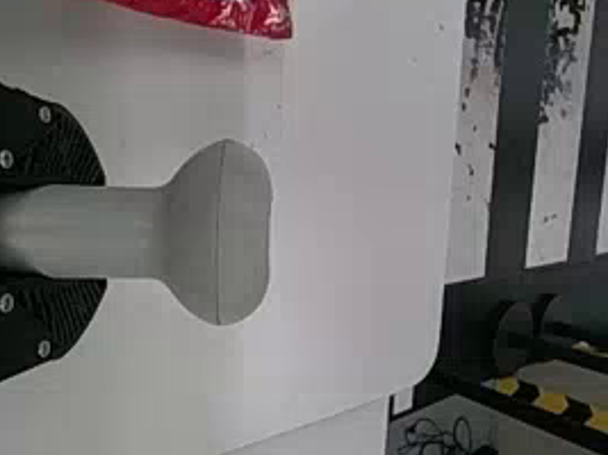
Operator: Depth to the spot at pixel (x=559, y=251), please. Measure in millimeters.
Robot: ~2395mm
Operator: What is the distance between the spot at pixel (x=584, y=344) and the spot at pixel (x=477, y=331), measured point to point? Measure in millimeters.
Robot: ~931mm
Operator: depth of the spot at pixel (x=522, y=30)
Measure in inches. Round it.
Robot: ~77in
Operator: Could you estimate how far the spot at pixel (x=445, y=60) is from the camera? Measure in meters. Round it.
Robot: ~0.44m
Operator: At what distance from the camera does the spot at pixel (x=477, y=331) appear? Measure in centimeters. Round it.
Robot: ~201cm
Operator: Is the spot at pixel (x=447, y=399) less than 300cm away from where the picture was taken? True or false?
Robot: True
